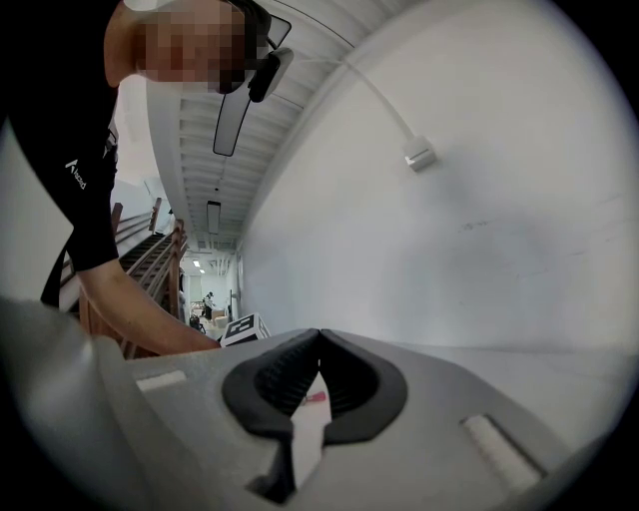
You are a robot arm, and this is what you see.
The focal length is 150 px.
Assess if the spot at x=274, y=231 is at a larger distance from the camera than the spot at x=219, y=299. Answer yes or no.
no
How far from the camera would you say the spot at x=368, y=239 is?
22.3 inches
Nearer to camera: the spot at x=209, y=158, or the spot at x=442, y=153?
the spot at x=442, y=153
